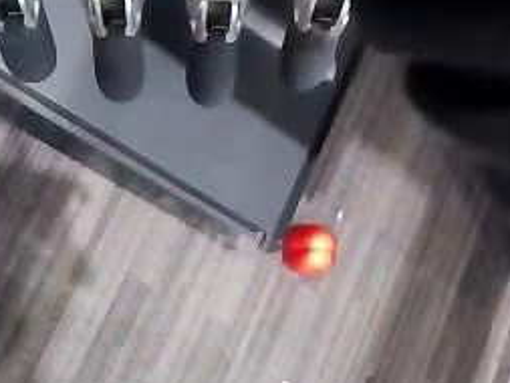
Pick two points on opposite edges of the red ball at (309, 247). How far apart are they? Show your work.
True size ≈ 5.7 cm
Endpoints: (309, 222), (309, 277)
Size in the image = 277 − 222 = 55 px
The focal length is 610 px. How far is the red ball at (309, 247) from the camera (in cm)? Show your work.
Depth = focal length × true size ÷ size in the image = 610 × 5.7 ÷ 55 = 63.2 cm
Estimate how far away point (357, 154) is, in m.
0.717
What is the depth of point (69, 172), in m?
0.596
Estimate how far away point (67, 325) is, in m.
0.594
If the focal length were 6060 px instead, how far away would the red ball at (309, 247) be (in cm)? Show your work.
Depth = focal length × true size ÷ size in the image = 6060 × 5.7 ÷ 55 = 628.0 cm
